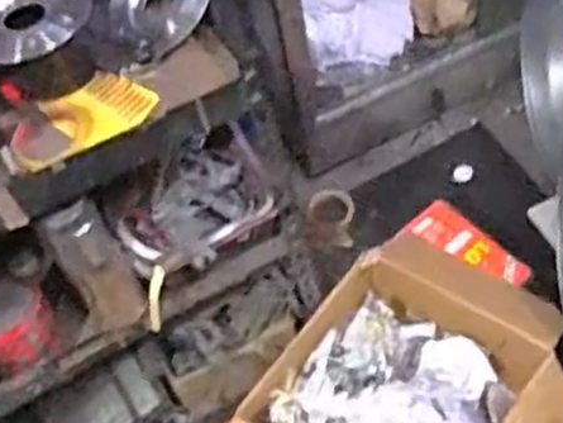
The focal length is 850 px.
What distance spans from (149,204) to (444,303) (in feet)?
1.793

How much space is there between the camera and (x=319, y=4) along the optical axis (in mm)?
1642

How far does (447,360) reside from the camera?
139.4cm

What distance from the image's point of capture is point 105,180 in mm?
1021

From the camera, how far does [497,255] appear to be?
1.516 m

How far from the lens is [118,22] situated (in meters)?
1.137

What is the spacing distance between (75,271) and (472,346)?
656 millimetres

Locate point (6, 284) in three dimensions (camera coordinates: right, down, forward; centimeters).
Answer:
(-36.5, 9.7, 119.7)

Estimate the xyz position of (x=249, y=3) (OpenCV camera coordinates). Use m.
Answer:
(-0.052, -0.351, 1.445)

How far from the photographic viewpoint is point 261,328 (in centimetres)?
148.8

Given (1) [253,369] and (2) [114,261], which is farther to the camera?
(1) [253,369]

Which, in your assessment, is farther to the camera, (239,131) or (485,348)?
(485,348)

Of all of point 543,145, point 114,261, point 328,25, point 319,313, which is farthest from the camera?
point 543,145

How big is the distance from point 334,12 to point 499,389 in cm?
78.1

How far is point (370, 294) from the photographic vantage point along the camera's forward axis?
146.8 cm

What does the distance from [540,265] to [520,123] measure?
0.319 meters

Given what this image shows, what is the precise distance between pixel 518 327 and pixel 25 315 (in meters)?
0.770

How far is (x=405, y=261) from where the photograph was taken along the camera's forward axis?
4.780 ft

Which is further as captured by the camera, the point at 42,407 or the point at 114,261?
the point at 42,407

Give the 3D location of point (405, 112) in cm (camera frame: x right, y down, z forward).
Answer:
(26.5, -21.2, 179.9)

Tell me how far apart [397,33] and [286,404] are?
0.839 meters

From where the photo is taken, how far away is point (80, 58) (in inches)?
44.23

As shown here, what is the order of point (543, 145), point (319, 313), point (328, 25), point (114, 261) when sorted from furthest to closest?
point (543, 145)
point (328, 25)
point (319, 313)
point (114, 261)
